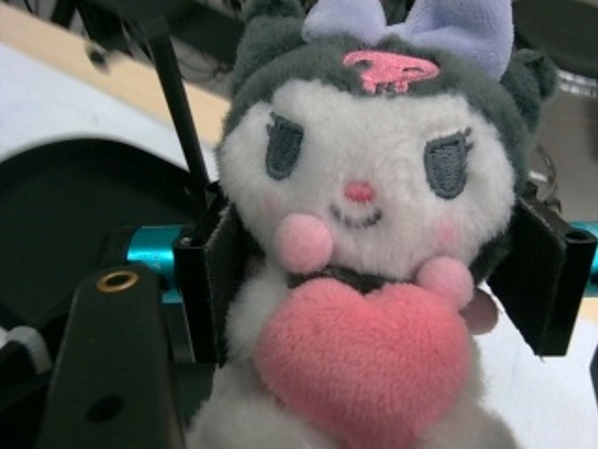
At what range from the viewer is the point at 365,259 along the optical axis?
0.264 feet

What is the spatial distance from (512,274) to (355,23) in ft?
0.229

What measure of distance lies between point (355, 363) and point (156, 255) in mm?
46

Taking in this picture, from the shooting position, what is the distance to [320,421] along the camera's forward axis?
66 mm

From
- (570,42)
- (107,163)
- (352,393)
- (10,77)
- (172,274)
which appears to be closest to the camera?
(352,393)

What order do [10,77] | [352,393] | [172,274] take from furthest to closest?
[10,77]
[172,274]
[352,393]

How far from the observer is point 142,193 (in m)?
0.343

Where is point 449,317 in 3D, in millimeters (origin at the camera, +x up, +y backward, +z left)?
(-16, -70, -27)

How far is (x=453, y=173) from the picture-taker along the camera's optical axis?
79mm

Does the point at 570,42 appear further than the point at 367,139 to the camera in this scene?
Yes

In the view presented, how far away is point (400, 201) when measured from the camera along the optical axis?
7.8 centimetres

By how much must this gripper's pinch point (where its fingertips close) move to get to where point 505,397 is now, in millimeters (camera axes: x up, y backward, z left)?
(-110, -151, -121)

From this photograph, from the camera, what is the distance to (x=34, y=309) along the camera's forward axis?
0.287m

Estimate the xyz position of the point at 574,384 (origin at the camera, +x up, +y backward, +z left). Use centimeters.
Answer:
(-11.1, -26.5, -19.1)

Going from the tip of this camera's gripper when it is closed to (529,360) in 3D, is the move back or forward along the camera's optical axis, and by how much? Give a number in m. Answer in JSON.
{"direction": "forward", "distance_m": 0.165}

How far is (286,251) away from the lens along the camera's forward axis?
0.266 feet

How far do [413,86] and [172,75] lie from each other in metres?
0.183

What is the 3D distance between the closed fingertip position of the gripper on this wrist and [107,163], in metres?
0.309

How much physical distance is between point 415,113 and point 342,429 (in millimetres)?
60

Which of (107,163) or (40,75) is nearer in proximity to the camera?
(107,163)

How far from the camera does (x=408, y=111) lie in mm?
80

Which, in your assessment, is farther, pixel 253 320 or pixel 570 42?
pixel 570 42

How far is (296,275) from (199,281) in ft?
0.063

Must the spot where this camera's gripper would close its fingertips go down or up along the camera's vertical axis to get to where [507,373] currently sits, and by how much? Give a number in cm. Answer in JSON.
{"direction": "down", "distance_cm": 9.8}

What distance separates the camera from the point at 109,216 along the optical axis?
13.02 inches

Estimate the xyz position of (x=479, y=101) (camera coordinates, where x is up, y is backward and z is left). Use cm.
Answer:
(2.6, -8.2, -3.8)
